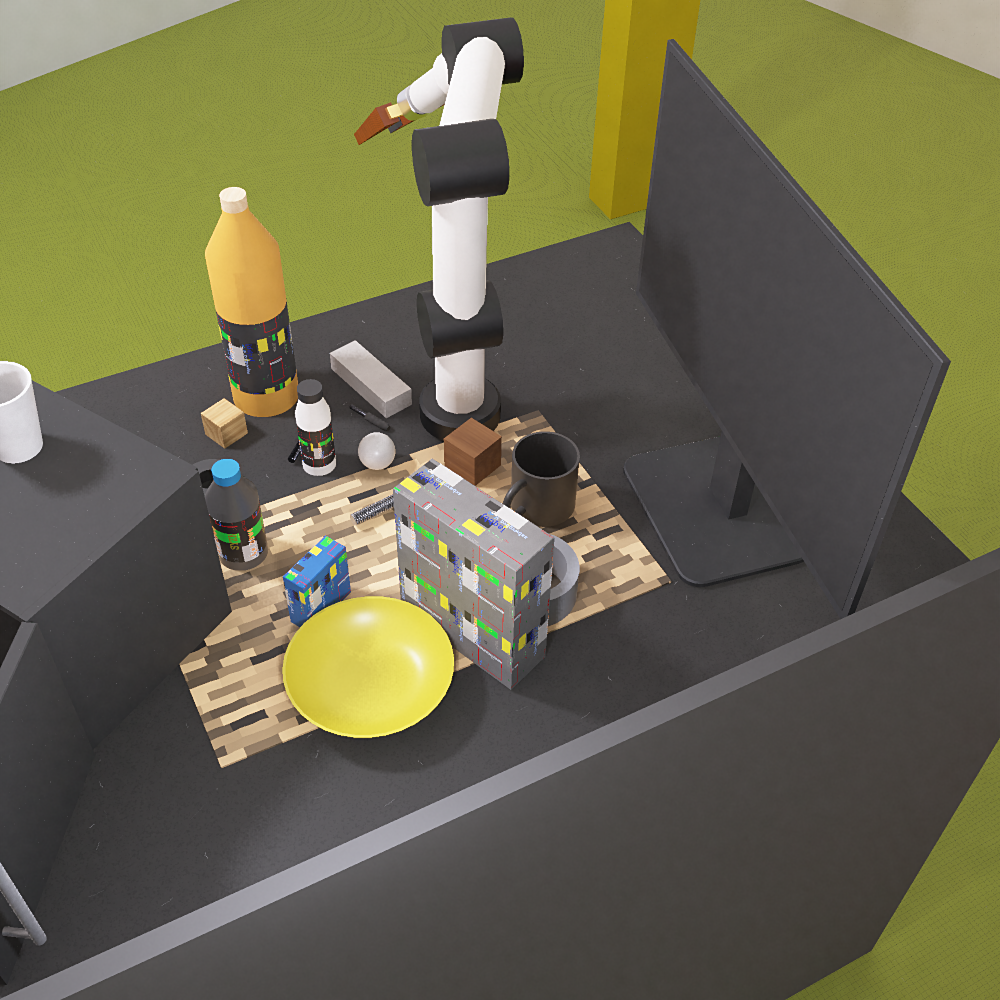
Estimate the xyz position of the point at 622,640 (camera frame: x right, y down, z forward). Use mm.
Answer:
(138, 158, 1355)

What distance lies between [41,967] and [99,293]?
2.373 m

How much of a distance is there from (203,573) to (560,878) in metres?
0.488

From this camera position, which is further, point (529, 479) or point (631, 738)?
point (529, 479)

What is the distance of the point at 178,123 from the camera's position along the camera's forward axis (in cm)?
374.9

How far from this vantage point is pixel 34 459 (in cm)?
120.9

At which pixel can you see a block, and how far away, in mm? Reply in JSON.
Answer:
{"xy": [472, 451], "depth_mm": 1479}

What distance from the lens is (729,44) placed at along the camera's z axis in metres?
4.162

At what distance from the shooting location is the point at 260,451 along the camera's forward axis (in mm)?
1548

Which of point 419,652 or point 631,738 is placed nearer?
point 631,738

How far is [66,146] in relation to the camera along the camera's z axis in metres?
3.648

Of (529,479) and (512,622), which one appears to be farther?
(529,479)

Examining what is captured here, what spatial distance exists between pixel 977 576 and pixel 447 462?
0.653 m

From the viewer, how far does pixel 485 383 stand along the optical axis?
1587 millimetres

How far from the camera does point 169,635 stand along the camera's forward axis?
127.9cm

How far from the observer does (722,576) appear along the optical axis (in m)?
1.408

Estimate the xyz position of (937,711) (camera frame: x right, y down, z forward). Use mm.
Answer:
(485, 235, 1340)

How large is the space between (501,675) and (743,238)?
1.725ft
